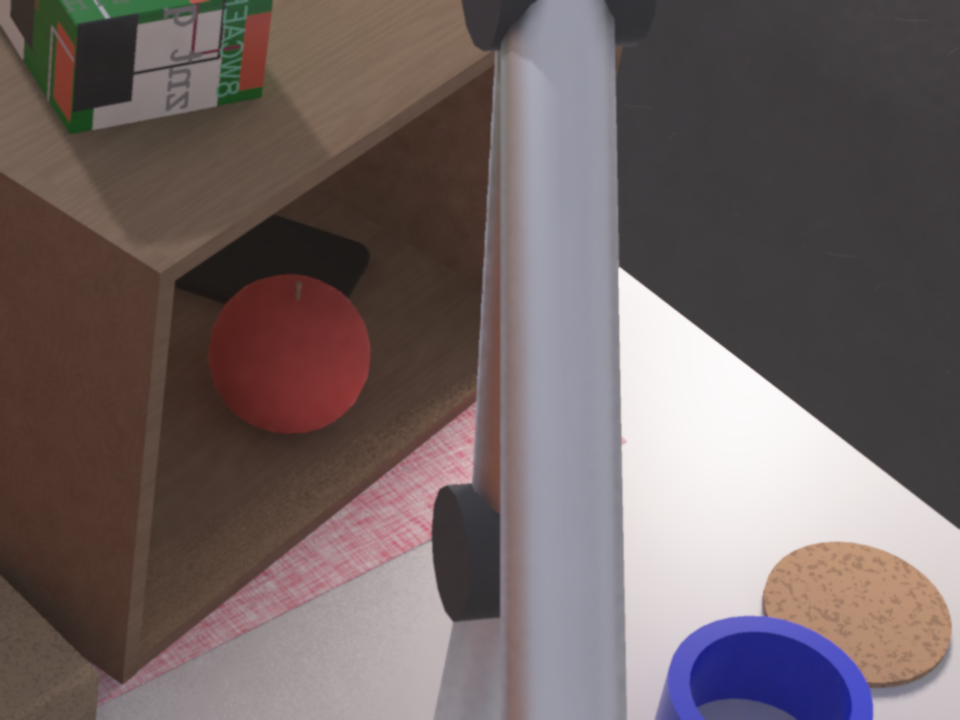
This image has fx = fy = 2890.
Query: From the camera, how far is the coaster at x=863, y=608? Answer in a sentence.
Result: The range from the camera to the coaster at x=863, y=608 is 144 centimetres.
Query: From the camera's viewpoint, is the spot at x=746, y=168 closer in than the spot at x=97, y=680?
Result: No.
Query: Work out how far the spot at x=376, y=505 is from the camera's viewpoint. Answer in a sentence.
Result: The depth of the spot at x=376, y=505 is 145 centimetres.
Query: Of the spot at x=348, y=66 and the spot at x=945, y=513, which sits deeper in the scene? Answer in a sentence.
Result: Measured from the camera, the farther of the spot at x=348, y=66 and the spot at x=945, y=513 is the spot at x=945, y=513.
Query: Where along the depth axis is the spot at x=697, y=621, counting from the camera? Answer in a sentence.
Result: The spot at x=697, y=621 is at a depth of 142 centimetres.
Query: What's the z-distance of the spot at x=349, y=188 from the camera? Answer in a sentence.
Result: The spot at x=349, y=188 is at a depth of 159 centimetres.
